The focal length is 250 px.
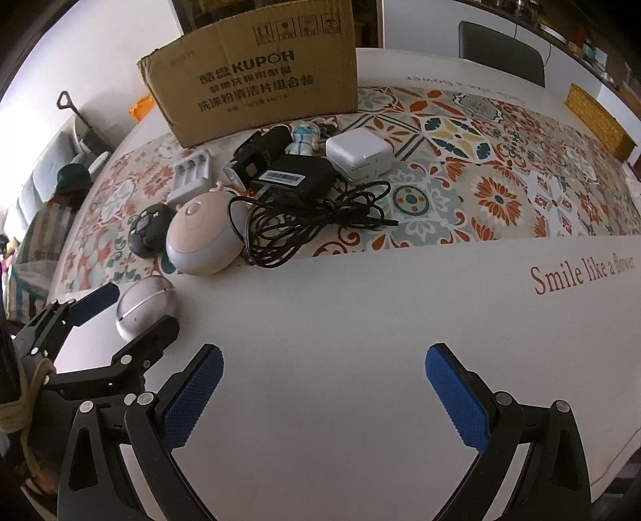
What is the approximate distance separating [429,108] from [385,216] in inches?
8.33

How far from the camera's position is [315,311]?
154mm

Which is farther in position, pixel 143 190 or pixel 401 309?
pixel 143 190

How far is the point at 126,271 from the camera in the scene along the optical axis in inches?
7.42

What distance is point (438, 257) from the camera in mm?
159

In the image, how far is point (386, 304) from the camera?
15.0cm

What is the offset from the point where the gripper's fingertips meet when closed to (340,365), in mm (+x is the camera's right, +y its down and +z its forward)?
(9, 16, 9)

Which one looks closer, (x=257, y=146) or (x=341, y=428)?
(x=341, y=428)

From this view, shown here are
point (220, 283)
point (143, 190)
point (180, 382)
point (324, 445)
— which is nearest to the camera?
point (180, 382)

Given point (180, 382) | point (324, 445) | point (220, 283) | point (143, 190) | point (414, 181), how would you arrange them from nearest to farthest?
point (180, 382) < point (324, 445) < point (220, 283) < point (414, 181) < point (143, 190)

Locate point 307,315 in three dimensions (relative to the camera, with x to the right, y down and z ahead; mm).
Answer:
(-10, 25, 153)

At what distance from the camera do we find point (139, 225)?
17.3 centimetres

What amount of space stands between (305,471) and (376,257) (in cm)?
14.6

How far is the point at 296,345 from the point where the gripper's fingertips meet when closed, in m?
0.025

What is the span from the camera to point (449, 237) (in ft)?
0.543

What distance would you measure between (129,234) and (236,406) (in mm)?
181

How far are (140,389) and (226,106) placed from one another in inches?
10.68

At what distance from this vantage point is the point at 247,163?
0.614ft

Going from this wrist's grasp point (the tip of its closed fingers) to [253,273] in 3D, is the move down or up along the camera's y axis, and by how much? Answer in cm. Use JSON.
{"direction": "up", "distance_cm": 3.8}

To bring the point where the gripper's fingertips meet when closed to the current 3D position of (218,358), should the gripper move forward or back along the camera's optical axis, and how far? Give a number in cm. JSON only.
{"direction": "back", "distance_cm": 2.4}

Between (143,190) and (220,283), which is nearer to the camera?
(220,283)

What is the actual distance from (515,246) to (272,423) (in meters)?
0.219

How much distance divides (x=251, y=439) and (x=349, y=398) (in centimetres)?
6.6

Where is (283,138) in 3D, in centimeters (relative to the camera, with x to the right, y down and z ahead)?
(-3.8, -12.7, 20.1)

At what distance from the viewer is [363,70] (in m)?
0.324

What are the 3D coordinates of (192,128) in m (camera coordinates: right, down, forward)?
(-0.156, -0.175, 0.223)

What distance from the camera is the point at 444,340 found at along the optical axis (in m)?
0.136
